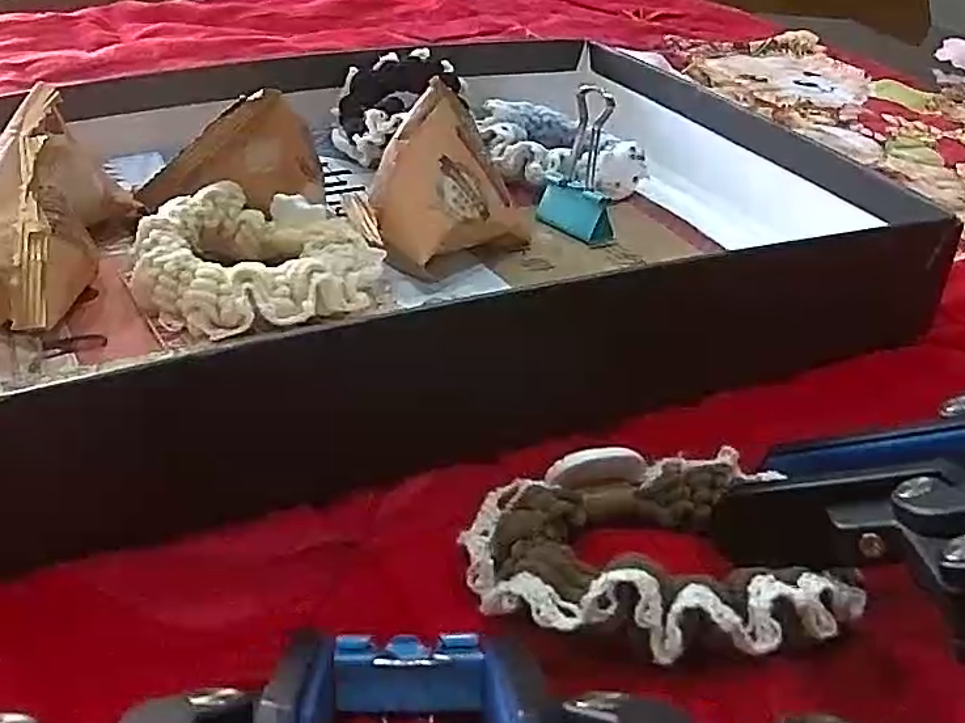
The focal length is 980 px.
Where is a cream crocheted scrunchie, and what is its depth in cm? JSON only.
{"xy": [269, 271], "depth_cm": 25.0}
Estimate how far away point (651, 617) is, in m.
0.16
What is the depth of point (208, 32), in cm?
55.0
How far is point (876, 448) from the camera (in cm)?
17.9
